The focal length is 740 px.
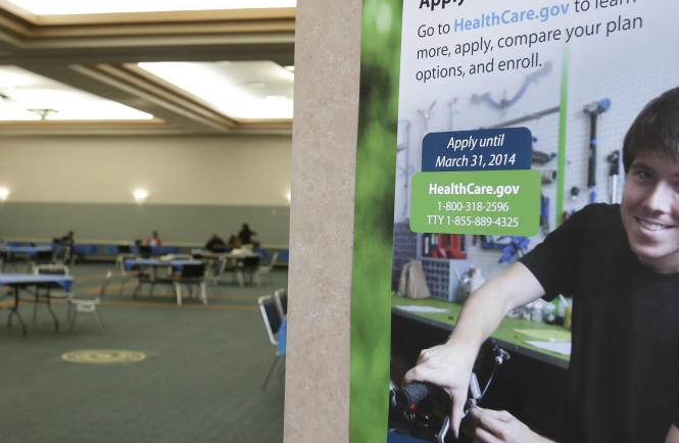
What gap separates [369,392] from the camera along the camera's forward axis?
6.90 feet

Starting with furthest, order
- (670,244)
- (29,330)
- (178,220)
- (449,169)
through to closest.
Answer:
(178,220), (29,330), (449,169), (670,244)

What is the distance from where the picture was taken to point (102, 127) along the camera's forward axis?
21.2 m

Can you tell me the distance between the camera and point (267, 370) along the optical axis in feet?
23.8

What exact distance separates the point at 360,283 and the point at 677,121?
3.08 ft

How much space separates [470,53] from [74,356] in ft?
22.5

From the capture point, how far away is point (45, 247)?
17949mm

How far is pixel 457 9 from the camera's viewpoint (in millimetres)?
1916

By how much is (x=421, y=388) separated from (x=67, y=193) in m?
22.8

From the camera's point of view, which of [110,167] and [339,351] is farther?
[110,167]

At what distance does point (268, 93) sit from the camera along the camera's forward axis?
17024mm

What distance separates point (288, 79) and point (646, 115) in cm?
1394

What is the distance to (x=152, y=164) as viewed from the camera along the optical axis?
882 inches

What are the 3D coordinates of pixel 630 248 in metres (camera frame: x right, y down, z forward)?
(0.65, 0.06, 1.66)

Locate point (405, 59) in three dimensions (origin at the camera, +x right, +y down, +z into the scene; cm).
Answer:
(18, -44, 200)

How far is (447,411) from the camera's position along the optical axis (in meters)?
1.95

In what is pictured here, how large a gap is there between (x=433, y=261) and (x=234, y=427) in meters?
3.71

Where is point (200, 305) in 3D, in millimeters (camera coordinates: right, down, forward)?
(-2355, 1424, 12530)

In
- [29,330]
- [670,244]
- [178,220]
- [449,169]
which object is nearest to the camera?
[670,244]

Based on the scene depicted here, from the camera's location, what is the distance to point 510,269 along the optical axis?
1807 mm

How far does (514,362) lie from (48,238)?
76.7 ft

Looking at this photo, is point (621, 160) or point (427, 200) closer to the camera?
point (621, 160)
